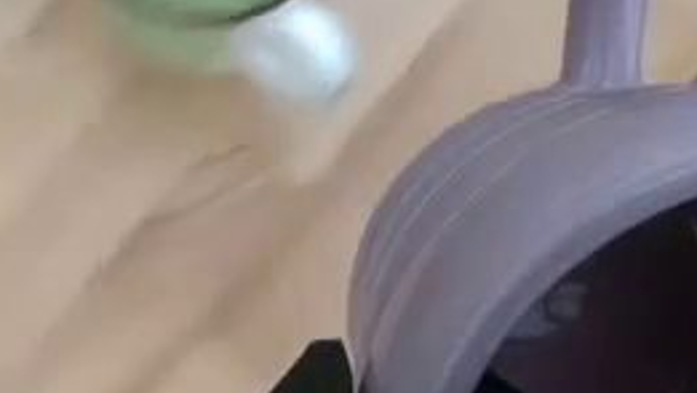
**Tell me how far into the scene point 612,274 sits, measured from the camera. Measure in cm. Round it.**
14 cm

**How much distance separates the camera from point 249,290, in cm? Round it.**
37 cm

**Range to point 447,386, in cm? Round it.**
8 cm

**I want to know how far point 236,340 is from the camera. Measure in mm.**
362 mm

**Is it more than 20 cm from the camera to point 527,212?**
no

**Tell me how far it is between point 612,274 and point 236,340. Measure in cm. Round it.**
24 cm

